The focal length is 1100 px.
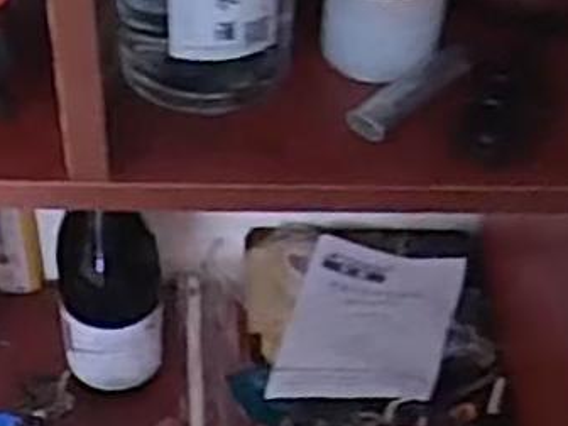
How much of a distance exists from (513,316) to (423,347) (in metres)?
0.075

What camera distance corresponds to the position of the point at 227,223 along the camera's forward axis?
963 mm

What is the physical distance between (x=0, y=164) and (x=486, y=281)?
0.516 meters

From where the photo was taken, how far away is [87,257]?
0.805 meters

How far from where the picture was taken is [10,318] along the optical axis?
960 mm

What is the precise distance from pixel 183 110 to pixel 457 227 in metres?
0.491

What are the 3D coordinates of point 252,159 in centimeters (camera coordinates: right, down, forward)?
(-1.5, -2.5, 52.6)

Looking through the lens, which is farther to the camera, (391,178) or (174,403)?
(174,403)

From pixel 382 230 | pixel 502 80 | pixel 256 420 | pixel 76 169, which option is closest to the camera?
pixel 76 169

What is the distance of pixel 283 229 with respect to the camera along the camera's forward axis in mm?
950

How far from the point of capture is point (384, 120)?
50.0cm

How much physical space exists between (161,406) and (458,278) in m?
0.264

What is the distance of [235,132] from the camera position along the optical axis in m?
0.526

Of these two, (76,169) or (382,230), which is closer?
(76,169)

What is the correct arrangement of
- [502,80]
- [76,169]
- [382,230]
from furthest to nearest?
[382,230], [502,80], [76,169]

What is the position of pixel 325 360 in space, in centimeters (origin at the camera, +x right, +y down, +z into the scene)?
(3.2, 11.4, 83.9)

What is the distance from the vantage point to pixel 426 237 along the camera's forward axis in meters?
0.958

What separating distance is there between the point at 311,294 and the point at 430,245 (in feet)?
0.399

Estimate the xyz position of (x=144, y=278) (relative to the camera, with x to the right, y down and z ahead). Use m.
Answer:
(-0.106, 0.049, 0.831)

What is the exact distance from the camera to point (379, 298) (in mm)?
888

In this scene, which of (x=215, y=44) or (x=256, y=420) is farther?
(x=256, y=420)

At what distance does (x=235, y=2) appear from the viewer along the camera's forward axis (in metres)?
0.470

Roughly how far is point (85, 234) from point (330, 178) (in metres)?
0.324
